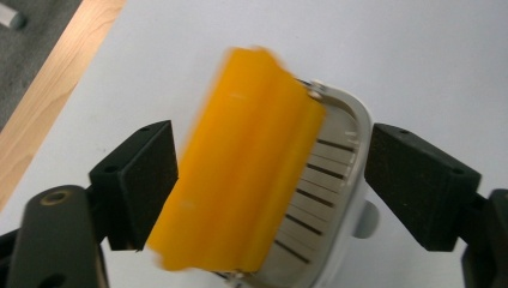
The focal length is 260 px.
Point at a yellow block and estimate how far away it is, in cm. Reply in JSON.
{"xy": [253, 139], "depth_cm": 14.0}
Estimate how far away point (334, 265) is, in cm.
13.5
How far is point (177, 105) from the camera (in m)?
0.215
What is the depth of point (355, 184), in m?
0.138
